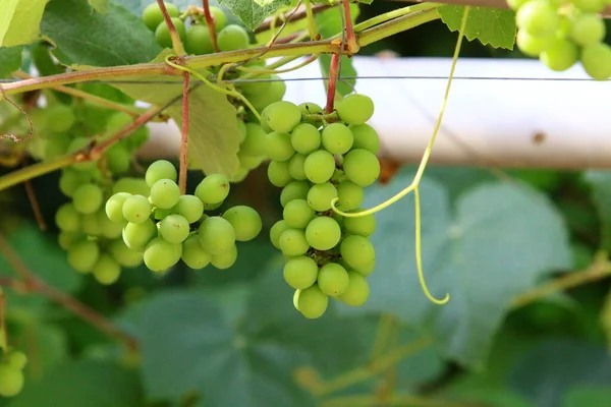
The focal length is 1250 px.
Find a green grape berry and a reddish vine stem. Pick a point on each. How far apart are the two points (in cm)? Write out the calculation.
Green grape berry: at (354, 109), depth ≈ 58.6 cm
Reddish vine stem: at (184, 134), depth ≈ 59.6 cm
Difference across the image ≈ 8.1 cm
Depth difference = 59.6 - 58.6 = 1.0 cm
Straight-line distance = √(difference across the image² + depth difference²) = √(8.1² + 1.0²) = 8.2 cm
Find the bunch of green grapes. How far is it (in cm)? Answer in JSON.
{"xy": [313, 193], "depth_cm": 58.4}
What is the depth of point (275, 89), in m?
0.69
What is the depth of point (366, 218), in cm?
60.0
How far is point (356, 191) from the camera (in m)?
0.60
